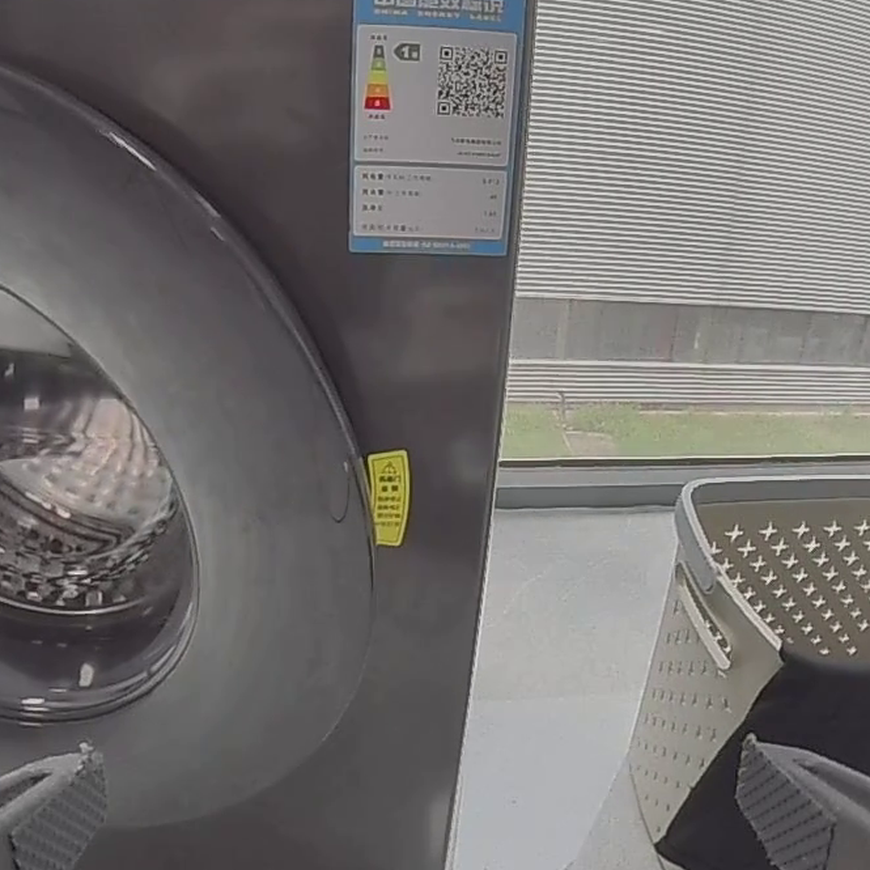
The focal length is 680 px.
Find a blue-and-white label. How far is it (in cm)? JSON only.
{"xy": [440, 46], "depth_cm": 24.3}
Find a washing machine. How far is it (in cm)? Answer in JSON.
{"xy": [38, 117], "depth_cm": 21.3}
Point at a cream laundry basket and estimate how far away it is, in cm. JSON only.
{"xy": [832, 563], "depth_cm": 65.6}
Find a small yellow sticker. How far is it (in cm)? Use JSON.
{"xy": [387, 472], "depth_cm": 32.7}
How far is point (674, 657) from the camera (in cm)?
59.2
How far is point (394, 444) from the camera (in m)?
0.320
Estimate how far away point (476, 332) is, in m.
0.297
